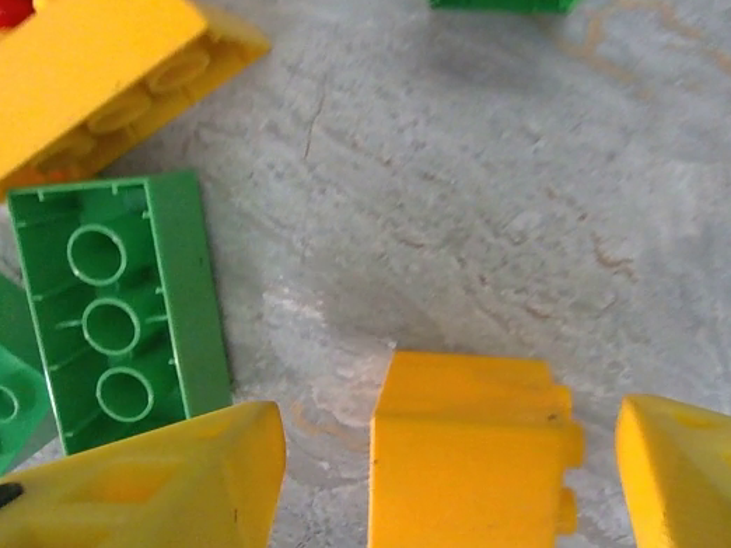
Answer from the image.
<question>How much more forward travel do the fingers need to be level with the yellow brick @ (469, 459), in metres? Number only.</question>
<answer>0.007</answer>
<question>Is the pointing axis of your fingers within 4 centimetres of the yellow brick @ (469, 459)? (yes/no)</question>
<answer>yes</answer>
